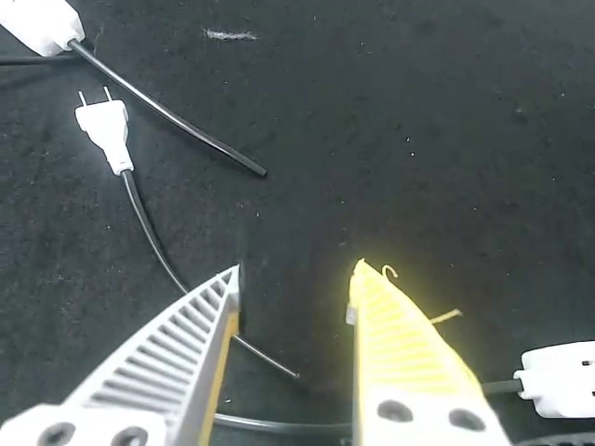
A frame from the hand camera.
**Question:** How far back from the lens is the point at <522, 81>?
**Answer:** 0.277 meters

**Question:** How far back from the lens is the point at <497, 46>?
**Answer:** 0.290 meters

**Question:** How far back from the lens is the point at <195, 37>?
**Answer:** 0.257 meters

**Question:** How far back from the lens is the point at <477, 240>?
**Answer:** 0.217 meters

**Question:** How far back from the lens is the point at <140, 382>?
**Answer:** 0.082 meters

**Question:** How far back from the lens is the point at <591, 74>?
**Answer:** 0.288 meters

